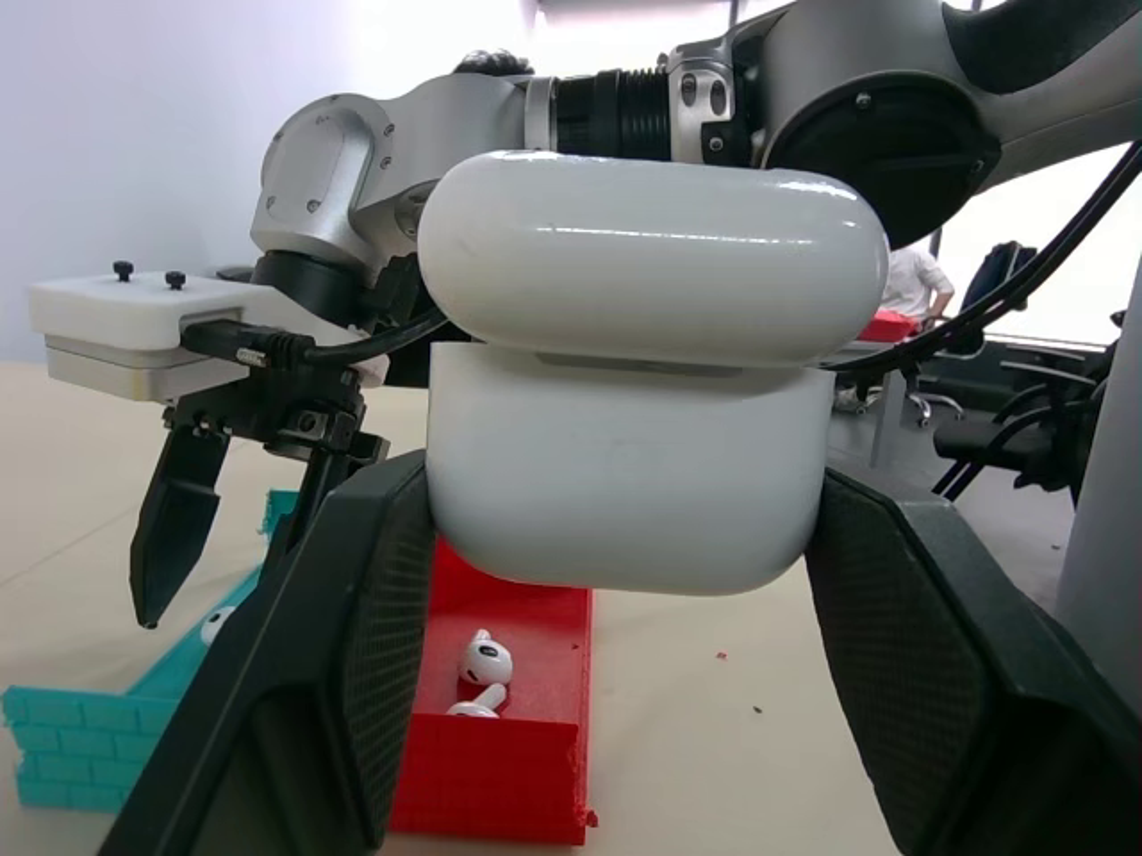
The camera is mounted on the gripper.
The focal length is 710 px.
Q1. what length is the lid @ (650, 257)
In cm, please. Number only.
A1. 5.0

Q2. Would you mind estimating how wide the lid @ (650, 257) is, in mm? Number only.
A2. 22

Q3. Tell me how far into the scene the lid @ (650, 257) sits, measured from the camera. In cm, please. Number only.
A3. 7.2

